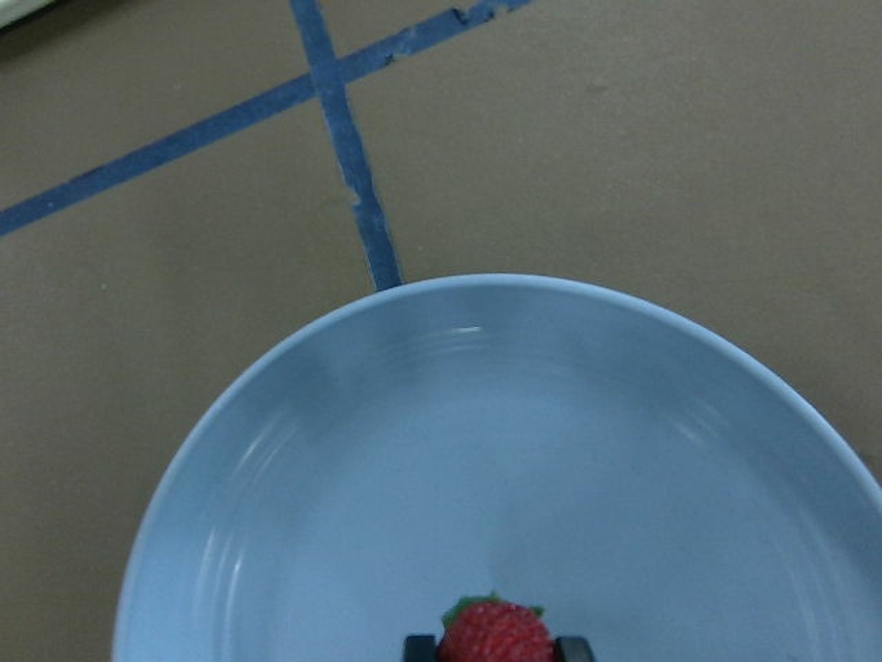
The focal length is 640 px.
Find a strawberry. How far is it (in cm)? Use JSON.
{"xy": [488, 628], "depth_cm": 13.9}
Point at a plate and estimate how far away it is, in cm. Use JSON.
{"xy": [549, 442], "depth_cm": 17.4}
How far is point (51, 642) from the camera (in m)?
0.205
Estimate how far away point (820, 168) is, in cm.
17.3
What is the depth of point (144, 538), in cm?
17.5
